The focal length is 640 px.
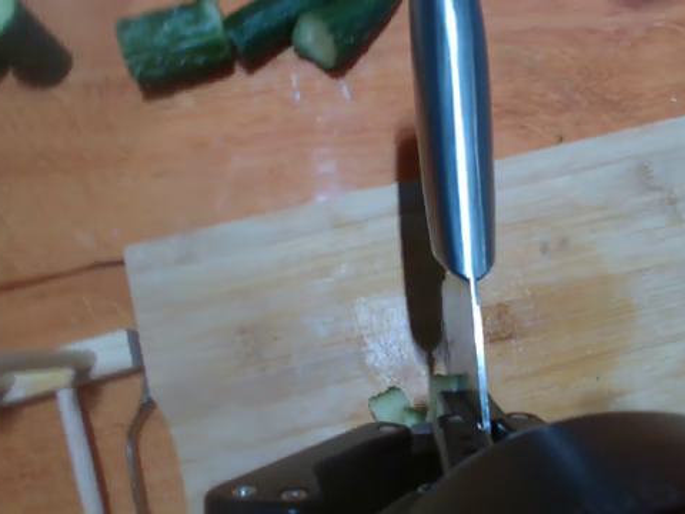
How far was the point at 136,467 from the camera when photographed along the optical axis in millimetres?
338

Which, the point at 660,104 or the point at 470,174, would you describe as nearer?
the point at 470,174

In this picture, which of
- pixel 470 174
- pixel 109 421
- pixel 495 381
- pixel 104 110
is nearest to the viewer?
pixel 470 174

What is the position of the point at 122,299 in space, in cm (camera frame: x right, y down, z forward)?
(-11.9, 2.3, 35.1)

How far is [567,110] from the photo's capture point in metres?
0.355

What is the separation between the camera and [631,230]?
32.4cm

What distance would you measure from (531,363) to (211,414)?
0.161m

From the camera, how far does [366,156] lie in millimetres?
357

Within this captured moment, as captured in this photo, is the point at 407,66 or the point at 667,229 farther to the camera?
the point at 407,66

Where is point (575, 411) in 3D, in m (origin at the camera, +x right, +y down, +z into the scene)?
(0.114, 0.076, 0.314)

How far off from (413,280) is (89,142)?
0.196 metres

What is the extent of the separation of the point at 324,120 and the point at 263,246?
3.20 inches

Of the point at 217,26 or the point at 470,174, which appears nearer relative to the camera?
the point at 470,174

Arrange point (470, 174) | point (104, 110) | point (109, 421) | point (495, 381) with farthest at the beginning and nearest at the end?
point (104, 110) > point (109, 421) > point (495, 381) > point (470, 174)

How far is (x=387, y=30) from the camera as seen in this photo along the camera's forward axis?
1.204 ft

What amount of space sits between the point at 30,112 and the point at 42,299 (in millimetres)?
106

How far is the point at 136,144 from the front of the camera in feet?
1.191

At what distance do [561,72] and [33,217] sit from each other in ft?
0.993

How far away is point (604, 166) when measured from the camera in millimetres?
330

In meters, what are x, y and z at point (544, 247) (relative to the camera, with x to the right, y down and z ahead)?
(0.102, -0.005, 0.326)

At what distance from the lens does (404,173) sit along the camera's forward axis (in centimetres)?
35.4

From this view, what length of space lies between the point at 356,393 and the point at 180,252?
4.56 inches

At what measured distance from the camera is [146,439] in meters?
0.340
